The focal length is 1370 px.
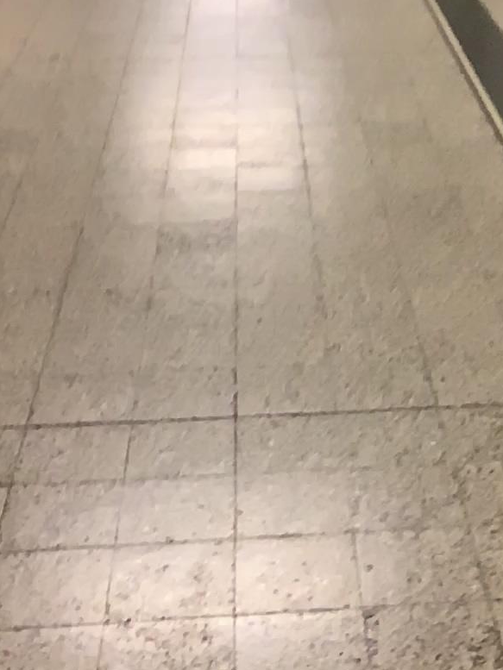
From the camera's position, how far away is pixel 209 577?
7.46 ft

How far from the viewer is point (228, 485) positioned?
2.51 metres

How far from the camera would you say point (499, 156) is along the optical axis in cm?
397

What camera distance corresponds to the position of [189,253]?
3444mm

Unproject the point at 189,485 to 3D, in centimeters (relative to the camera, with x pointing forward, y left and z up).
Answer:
(251, 11, -27)

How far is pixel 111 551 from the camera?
92.5 inches

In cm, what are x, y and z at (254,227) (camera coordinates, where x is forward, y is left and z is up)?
(357, -1, 28)

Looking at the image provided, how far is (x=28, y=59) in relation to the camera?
4.85 m

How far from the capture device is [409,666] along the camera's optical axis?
205cm

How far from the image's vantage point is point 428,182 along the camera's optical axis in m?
3.81

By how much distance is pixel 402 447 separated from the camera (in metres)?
2.60
